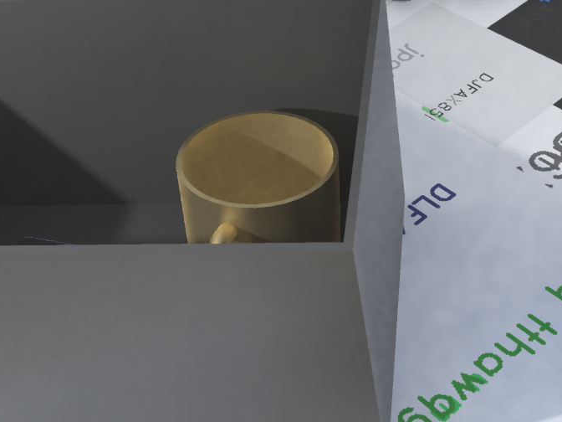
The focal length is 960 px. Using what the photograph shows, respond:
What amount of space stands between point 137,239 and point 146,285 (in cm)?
23.4

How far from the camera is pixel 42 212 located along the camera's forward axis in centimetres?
68.2

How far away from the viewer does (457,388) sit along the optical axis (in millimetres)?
529

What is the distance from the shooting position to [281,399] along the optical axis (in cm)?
46.8

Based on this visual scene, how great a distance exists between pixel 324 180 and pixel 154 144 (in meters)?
0.153

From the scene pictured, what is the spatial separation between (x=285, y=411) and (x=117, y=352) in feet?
0.287

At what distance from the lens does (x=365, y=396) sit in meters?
0.457

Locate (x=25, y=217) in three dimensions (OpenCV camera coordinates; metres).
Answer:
(-0.179, 0.004, 0.681)

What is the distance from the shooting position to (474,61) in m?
0.729

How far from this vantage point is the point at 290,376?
1.485 feet

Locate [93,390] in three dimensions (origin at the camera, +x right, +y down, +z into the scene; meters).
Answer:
(-0.094, 0.090, 0.485)

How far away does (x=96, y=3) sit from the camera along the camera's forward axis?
21.85 inches

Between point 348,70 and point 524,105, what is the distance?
181 mm

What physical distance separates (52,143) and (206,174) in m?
0.123

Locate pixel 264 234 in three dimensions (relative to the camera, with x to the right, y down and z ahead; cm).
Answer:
(-0.9, 1.2, 51.9)

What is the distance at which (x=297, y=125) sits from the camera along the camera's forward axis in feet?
1.878

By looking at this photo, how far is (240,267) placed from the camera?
40.0 centimetres
